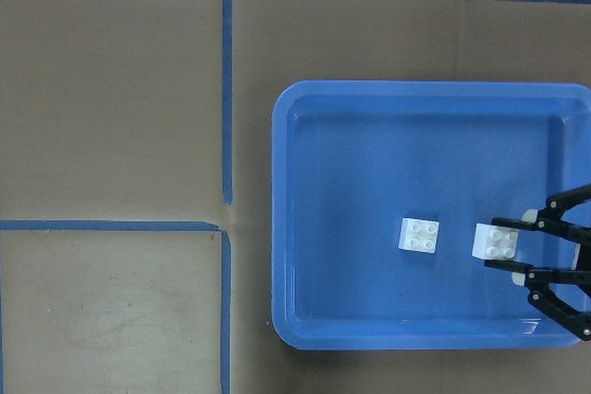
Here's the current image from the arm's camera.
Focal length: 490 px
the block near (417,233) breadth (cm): 3.7
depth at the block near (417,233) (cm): 50.3
